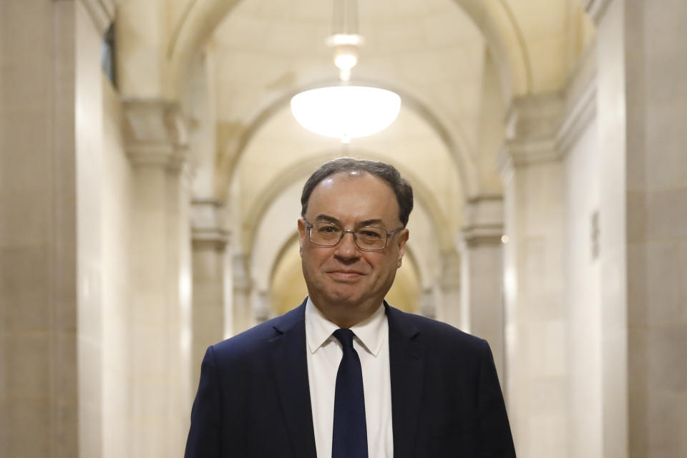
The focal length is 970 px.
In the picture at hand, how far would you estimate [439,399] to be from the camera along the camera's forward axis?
8.11 ft

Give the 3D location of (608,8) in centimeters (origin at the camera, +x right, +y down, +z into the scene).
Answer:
(154, -129, 562)

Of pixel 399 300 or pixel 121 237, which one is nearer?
pixel 121 237

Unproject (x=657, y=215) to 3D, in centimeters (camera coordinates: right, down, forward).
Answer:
(165, -7, 508)

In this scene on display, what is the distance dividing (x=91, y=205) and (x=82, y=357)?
0.97 metres

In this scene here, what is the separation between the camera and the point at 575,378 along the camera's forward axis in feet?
31.3

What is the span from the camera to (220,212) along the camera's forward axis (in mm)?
14898

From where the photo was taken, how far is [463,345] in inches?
101

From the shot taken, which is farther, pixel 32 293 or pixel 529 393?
pixel 529 393

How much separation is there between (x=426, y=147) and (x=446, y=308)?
353 centimetres

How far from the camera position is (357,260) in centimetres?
240

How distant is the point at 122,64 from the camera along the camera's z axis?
10.1 m

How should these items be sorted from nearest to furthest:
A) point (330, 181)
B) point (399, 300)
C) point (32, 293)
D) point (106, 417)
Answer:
1. point (330, 181)
2. point (32, 293)
3. point (106, 417)
4. point (399, 300)

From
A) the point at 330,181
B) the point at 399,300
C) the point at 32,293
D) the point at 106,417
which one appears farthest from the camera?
the point at 399,300

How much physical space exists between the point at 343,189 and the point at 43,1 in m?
3.90

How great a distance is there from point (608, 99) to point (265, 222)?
20.6m

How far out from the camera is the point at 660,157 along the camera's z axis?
200 inches

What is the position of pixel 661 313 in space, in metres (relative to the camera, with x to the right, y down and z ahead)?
(1.66, 0.44, 5.04)

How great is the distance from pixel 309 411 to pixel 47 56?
392 centimetres

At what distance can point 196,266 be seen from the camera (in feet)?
49.5

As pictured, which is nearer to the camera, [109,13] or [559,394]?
[109,13]

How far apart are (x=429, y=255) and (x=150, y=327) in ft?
51.3

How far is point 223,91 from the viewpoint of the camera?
1541cm
